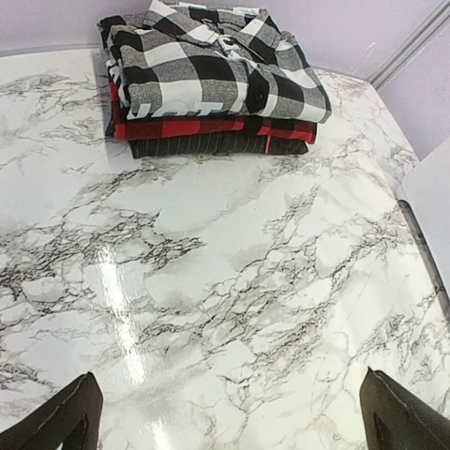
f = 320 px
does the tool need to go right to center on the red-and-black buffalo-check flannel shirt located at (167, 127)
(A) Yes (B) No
(B) No

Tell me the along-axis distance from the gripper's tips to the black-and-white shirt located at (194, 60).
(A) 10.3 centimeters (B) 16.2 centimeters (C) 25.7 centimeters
(C) 25.7 centimeters

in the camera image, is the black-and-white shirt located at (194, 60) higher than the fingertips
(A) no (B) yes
(B) yes

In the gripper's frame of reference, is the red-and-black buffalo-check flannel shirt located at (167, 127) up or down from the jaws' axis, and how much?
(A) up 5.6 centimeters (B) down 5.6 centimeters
(A) up 5.6 centimeters

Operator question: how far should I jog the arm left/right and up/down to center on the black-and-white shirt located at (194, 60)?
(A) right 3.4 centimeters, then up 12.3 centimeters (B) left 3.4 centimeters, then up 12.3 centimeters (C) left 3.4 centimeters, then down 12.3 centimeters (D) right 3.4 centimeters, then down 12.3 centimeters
(B) left 3.4 centimeters, then up 12.3 centimeters

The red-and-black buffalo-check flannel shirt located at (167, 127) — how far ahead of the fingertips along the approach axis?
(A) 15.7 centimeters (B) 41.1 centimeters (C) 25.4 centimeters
(C) 25.4 centimeters

